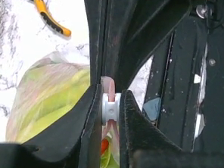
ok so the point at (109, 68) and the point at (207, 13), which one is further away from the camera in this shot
Looks like the point at (207, 13).
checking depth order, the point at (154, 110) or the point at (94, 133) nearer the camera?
The point at (94, 133) is nearer.
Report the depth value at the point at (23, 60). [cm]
47.3cm, roughly.
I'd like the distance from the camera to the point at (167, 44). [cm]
51.7cm.
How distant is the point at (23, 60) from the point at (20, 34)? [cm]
That's roughly 4.6cm.
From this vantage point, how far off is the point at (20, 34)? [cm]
Somewhere near 48.2cm.
